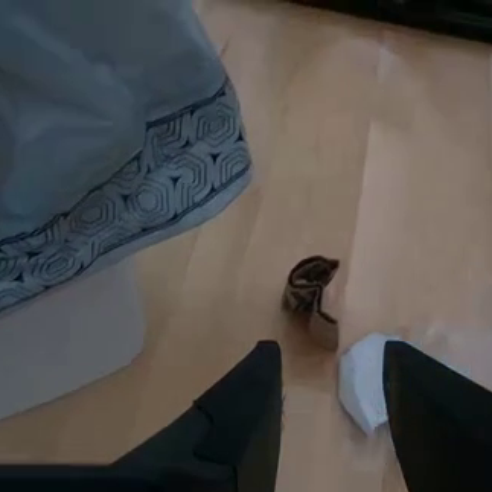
**If the picture were mirrored top-to-bottom, would the white scrap near x=364, y=380 then sit nearer the bottom edge than the brown wad near x=313, y=287?**
no

**Sweeping right in the camera image, does the gripper travel toward or away from the white scrap near x=364, y=380?**
toward

**Suppose a fan blew on the white scrap near x=364, y=380 from the side that faces the centre of the picture. Which way would it get pushed, right or left?**
right

